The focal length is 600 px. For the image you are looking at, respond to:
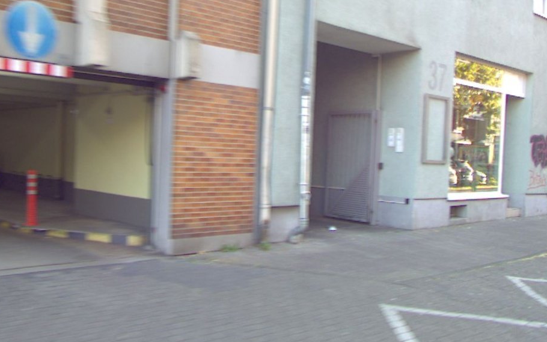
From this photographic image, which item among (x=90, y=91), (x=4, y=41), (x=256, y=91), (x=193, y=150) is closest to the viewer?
(x=4, y=41)

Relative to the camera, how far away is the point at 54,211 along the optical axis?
977cm

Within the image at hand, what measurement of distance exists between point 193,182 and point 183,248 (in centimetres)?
81

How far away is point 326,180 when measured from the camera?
12556mm

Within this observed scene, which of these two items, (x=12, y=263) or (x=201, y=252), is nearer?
(x=12, y=263)

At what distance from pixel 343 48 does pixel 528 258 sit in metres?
5.23

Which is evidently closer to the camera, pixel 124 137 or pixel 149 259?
pixel 149 259

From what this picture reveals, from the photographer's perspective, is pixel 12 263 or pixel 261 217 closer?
pixel 12 263

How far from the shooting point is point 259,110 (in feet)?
27.3

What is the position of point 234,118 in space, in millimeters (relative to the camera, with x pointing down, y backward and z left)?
(-677, -7987, 537)

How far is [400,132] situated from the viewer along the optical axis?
1141cm

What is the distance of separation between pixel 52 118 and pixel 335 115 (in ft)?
19.9

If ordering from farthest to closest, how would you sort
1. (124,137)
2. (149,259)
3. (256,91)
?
(124,137)
(256,91)
(149,259)

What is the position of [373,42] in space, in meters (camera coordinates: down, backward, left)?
(-2.21, -11.02, -1.76)

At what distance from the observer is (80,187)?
9.94 metres

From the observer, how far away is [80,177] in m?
9.95

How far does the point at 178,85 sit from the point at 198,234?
184cm

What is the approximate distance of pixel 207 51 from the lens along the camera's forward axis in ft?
24.9

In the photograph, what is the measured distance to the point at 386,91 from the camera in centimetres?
1159

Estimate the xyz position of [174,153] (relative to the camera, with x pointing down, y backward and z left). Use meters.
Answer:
(-0.21, -7.33, 1.24)

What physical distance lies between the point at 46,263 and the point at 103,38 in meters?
2.45

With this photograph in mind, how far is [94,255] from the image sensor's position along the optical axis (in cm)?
692

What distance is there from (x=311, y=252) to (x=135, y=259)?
2488mm
